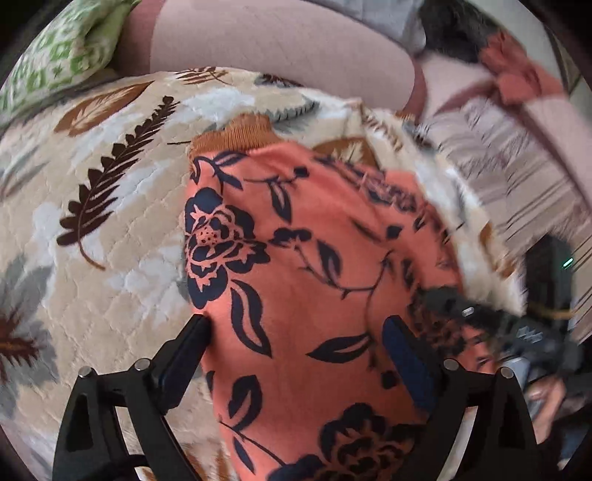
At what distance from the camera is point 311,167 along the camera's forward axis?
0.158 m

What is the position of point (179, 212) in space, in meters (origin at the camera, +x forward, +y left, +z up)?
(0.160, 0.091, 0.033)

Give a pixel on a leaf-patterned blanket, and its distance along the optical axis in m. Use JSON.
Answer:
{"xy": [111, 222], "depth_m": 0.133}

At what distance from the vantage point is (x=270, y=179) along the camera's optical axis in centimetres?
14.4

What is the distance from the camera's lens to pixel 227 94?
0.838 ft

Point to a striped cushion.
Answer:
(518, 178)

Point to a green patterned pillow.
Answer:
[56, 63]

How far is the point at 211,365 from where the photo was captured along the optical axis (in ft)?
0.305

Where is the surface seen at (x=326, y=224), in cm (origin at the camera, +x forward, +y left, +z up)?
(14.3, -2.0, 1.9)

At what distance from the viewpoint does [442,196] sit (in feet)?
1.045

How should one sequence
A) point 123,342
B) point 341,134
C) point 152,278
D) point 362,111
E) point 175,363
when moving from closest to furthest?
point 175,363 < point 123,342 < point 152,278 < point 341,134 < point 362,111

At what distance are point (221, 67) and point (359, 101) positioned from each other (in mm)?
280

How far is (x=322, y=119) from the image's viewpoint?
0.969ft

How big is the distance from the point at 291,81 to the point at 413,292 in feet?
1.454

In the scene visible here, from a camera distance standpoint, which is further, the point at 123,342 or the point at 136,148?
the point at 136,148

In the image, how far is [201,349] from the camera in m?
0.091

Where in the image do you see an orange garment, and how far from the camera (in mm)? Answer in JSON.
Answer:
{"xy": [296, 241], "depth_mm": 129}

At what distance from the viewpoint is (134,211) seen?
0.145 meters

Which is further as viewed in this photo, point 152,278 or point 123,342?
point 152,278

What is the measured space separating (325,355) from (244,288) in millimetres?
48

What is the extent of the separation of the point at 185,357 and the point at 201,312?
1.20 inches
